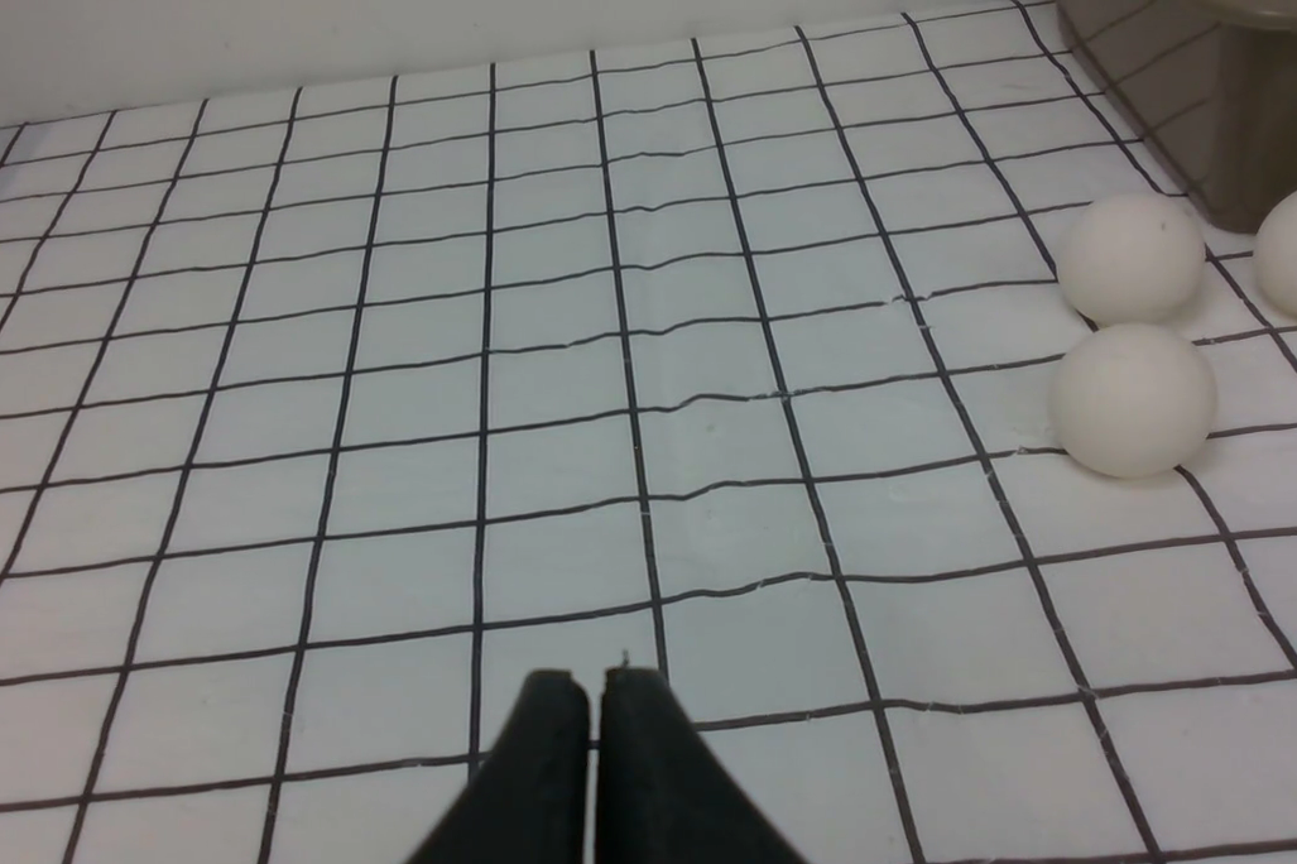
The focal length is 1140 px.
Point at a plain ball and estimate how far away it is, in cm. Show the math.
Pixel: (1133, 383)
Edge pixels: (1120, 325), (1145, 476)
Apparent span = sqrt((1145 - 1120)**2 + (476 - 325)**2) = 153 px
True span ~ 3.8 cm
Depth = focal length * true span / apparent span = 1140 * 3.8 / 153 = 28.3 cm
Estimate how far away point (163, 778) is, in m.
0.261
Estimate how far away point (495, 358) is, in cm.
36.0
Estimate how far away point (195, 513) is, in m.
0.324
